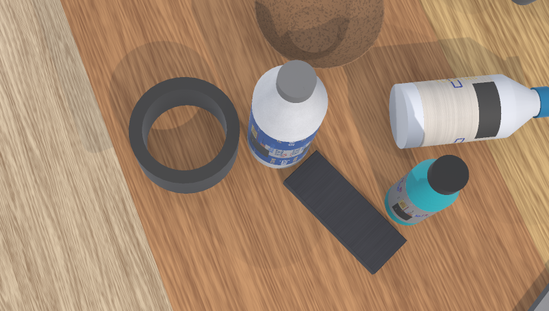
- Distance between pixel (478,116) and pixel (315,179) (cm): 16.1
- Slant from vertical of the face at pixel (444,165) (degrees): 90
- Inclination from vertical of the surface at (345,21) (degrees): 40
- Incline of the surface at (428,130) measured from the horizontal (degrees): 46
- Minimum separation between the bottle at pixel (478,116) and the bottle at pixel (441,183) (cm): 2.6
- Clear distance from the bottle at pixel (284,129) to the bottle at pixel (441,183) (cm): 8.7
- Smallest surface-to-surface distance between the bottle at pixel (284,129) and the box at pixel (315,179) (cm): 0.4
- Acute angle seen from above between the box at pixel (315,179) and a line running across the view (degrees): 46
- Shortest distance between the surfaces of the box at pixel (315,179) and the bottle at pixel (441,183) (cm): 0.9
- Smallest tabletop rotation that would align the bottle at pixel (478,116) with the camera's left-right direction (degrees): 7
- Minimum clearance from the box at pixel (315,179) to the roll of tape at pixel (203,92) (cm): 5.1
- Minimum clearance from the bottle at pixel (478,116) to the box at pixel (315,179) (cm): 5.8
